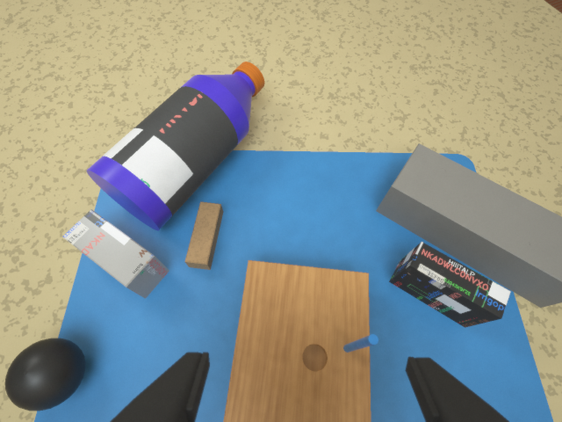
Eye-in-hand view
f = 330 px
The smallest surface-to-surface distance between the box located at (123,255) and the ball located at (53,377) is 4.8 cm.
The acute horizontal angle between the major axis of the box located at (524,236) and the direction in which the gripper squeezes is 34 deg.
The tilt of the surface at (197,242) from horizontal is 0 deg.
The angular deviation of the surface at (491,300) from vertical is 90 deg.
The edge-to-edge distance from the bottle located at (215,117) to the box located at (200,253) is 0.9 cm.
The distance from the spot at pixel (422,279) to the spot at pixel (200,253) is 16.6 cm.
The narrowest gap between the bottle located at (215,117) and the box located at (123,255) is 1.9 cm.
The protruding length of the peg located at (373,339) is 6.2 cm.
